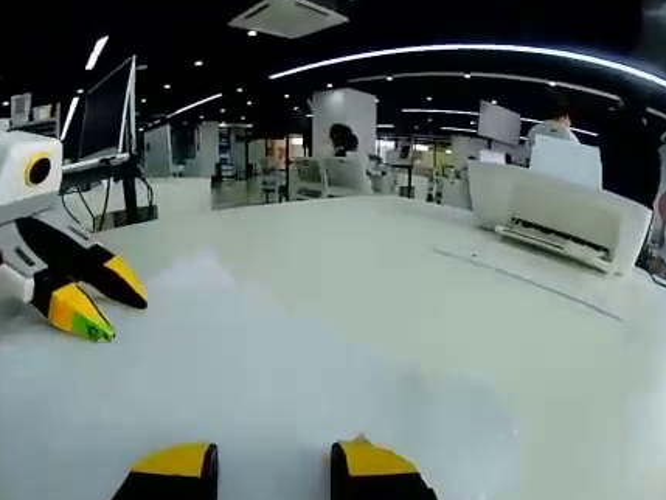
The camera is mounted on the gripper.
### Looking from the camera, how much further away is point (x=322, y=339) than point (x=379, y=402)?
Point (x=322, y=339) sits 55 mm further back.

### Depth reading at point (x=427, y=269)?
361 mm from the camera.

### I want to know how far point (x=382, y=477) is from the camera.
That's 75 mm.

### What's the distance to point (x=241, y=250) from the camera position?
It's about 384 mm away.

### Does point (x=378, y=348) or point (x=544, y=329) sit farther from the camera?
The more distant is point (x=544, y=329).

